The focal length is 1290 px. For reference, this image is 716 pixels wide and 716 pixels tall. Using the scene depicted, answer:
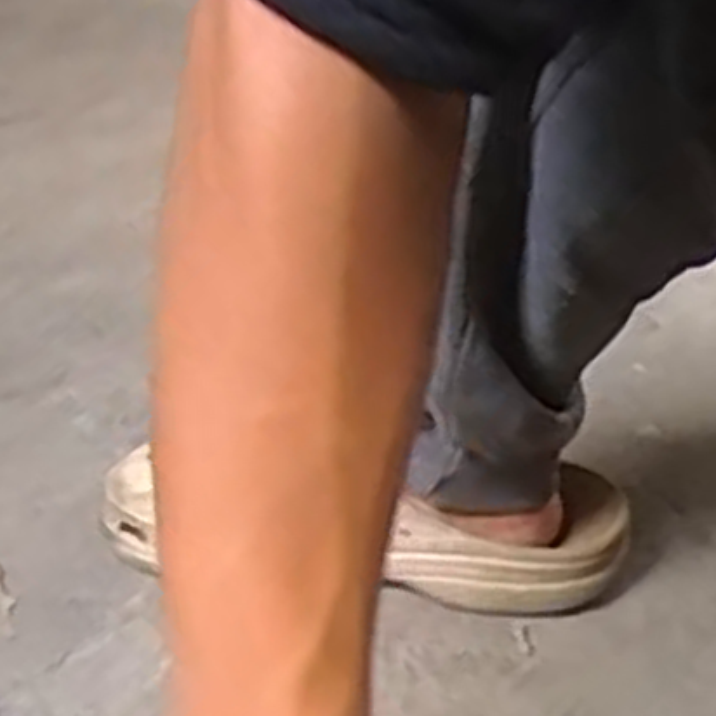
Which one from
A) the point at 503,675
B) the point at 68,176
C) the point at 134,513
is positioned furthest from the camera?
the point at 68,176

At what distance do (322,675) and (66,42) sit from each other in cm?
147.4

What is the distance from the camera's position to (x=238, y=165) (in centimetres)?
27.4

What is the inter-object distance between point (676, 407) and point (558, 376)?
0.872 ft

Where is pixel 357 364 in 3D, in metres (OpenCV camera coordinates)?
(0.000, 0.001, 0.284)

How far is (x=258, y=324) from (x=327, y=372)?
19mm

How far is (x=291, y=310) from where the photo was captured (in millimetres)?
278

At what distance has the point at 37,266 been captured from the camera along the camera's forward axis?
104.1cm

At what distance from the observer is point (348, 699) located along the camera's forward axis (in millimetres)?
293

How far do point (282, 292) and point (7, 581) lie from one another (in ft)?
1.40

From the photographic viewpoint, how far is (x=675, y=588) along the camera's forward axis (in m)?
0.62

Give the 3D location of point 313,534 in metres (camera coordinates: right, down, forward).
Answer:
(-0.010, 0.039, 0.285)

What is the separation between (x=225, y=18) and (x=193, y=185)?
3.6 cm

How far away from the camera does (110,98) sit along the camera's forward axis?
55.77 inches

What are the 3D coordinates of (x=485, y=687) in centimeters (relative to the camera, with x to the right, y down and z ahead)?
(5.6, 14.4, 56.0)

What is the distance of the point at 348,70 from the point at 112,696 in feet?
1.28

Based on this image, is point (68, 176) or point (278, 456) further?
point (68, 176)

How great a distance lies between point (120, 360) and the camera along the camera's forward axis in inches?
33.68

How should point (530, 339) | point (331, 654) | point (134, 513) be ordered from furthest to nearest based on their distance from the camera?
point (134, 513) > point (530, 339) > point (331, 654)

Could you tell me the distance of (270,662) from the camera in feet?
0.94

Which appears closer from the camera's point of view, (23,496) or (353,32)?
(353,32)

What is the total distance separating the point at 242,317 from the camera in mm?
284
